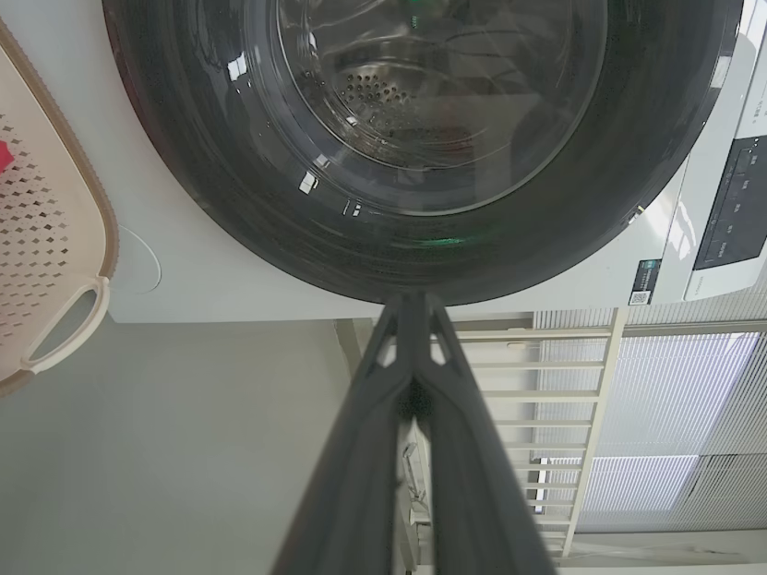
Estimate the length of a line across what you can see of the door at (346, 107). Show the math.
Real size: about 46.1 cm
Edges: (134, 107), (711, 107)
Apparent size = 711 - 134 = 577 px
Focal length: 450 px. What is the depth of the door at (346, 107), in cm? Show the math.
Depth = focal length * real size / apparent size = 450 * 46.1 / 577 = 36.0 cm
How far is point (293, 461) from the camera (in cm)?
118.1
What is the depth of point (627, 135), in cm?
37.0
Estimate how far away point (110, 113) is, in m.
0.411
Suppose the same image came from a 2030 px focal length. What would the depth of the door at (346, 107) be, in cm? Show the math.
Depth = focal length * real size / apparent size = 2030 * 46.1 / 577 = 162.2 cm
